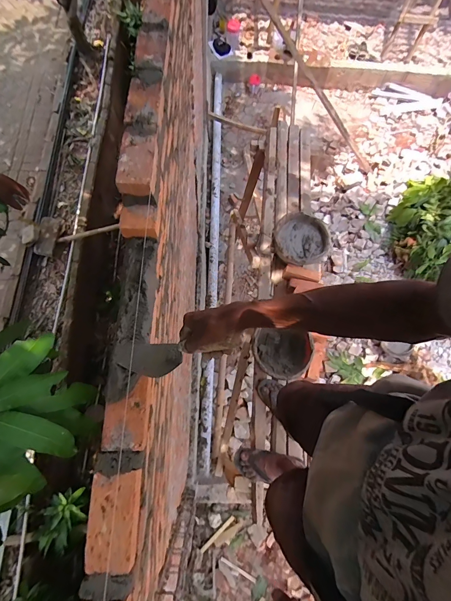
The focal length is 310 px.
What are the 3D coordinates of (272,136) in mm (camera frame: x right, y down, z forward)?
(249, -874, 1678)

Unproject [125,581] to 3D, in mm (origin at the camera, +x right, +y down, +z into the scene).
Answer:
(-173, 488, 544)

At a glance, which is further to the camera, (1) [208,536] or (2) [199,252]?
(2) [199,252]

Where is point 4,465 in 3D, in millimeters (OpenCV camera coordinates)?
(-449, 335, 637)

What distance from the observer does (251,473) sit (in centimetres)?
117.2

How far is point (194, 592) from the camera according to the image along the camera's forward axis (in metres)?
2.00

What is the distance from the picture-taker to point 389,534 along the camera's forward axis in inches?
10.64

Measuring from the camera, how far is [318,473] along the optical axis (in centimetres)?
46.3

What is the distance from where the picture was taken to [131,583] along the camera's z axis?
1.820 ft

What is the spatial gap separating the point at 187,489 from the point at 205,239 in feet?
6.65

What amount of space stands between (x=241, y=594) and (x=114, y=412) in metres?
2.22

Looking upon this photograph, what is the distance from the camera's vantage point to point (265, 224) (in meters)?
1.55

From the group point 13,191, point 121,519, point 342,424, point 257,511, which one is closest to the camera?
point 342,424

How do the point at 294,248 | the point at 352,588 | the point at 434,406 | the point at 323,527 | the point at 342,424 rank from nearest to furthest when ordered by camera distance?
the point at 434,406, the point at 352,588, the point at 323,527, the point at 342,424, the point at 294,248

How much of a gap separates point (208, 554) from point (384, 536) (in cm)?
244.1

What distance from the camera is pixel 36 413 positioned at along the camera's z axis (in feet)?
2.17

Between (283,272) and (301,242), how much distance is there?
0.16m

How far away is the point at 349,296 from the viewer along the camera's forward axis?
0.41 metres

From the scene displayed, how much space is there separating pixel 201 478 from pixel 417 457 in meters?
2.39

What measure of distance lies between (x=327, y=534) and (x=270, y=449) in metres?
0.86

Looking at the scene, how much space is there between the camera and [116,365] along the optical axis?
0.62 metres

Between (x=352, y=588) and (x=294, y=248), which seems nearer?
(x=352, y=588)

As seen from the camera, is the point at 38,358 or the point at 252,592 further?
the point at 252,592
